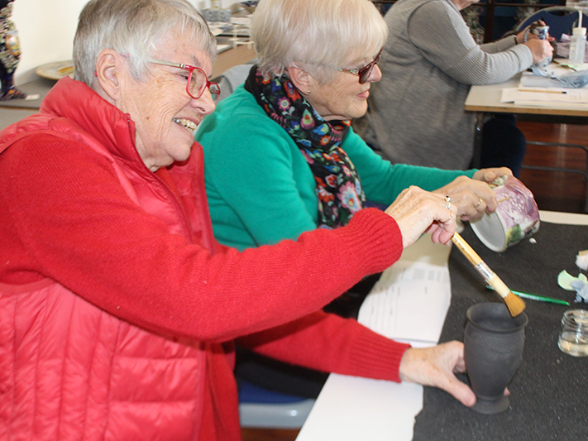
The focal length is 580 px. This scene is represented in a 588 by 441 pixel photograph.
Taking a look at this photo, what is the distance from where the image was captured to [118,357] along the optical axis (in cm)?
90

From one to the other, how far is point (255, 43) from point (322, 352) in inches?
33.4

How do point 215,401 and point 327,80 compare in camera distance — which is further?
point 327,80

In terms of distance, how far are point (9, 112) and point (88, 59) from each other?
129 cm

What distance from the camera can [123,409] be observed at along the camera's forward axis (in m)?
0.90

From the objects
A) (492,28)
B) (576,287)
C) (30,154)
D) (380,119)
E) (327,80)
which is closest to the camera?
(30,154)

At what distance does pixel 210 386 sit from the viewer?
1.07 meters

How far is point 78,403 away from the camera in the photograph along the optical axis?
2.82 feet

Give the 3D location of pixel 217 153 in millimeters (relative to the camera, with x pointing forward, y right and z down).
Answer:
(1349, -177, -156)

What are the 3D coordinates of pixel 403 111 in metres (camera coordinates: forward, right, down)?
(2.68, 0.51, -0.51)

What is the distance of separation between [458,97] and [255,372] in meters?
1.90

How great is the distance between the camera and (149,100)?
3.18ft

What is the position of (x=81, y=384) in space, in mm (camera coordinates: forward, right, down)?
(859, -316, 243)

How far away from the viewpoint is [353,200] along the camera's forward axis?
157 cm

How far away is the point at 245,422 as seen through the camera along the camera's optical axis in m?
1.23

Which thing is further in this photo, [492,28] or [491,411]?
[492,28]

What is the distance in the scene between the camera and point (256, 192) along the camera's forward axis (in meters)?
1.32

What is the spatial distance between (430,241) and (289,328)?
456 millimetres

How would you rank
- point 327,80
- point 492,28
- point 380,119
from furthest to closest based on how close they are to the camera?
point 492,28 → point 380,119 → point 327,80

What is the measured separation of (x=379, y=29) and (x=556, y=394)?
95 cm

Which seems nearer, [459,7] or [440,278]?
[440,278]

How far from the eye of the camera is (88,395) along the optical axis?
2.85ft

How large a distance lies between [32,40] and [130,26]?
1.91 m
